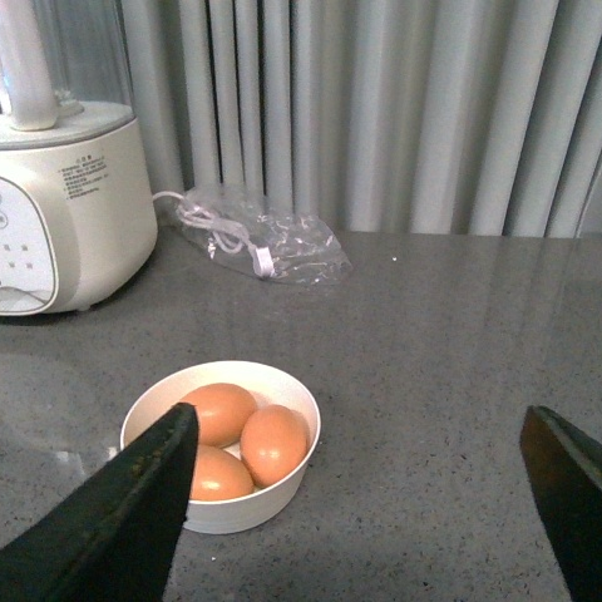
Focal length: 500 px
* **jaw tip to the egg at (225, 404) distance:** 23.8 cm.
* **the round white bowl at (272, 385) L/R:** Left.
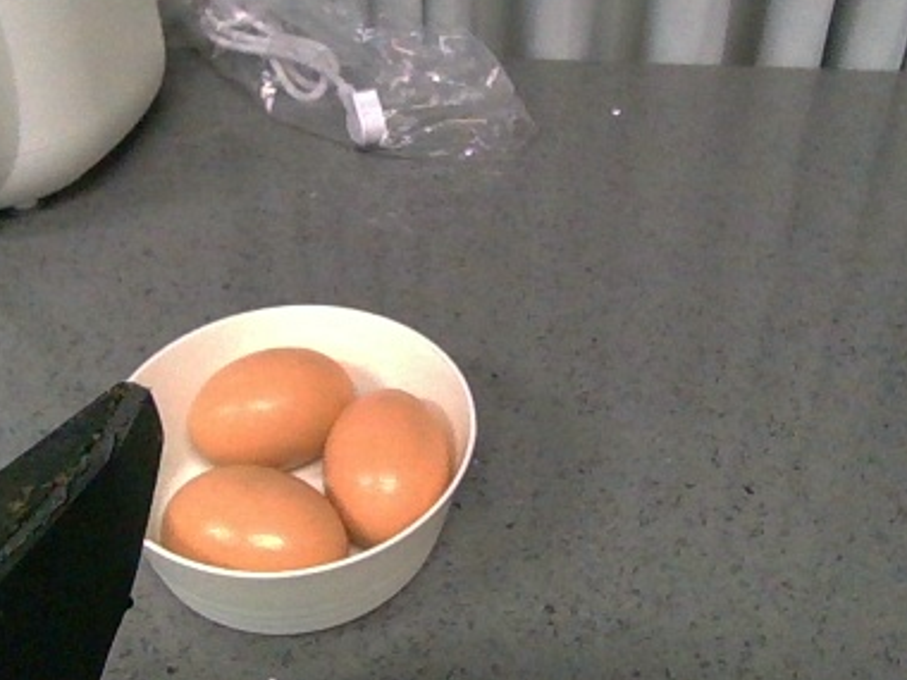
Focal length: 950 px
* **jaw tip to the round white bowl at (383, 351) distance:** 25.5 cm.
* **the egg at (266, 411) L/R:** Left.
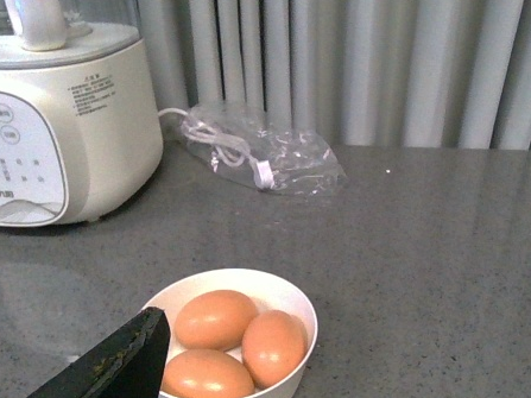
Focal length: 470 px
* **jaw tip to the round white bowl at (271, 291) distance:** 25.5 cm.
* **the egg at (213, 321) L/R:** Left.
